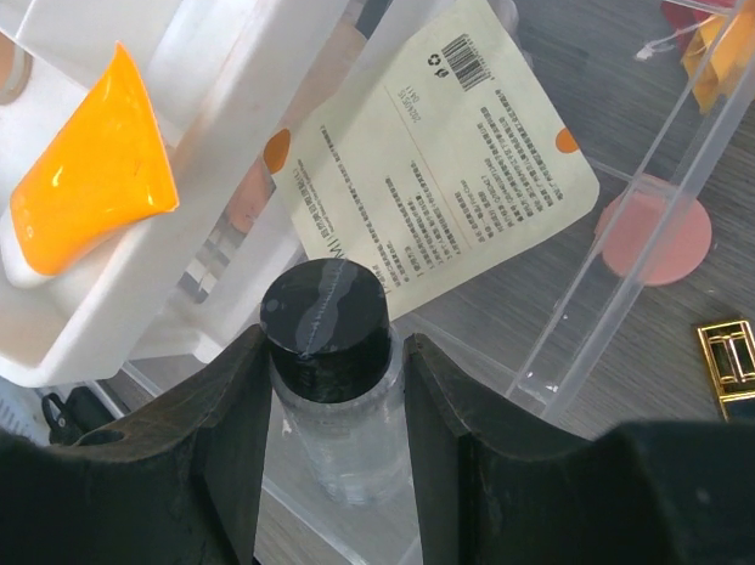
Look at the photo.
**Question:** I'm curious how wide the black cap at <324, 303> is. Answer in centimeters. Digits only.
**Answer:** 2.7

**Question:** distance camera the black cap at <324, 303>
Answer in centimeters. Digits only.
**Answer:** 12.3

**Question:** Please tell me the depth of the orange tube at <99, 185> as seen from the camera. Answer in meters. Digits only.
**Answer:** 0.152

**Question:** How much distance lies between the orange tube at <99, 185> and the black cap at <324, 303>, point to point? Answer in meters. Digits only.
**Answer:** 0.079

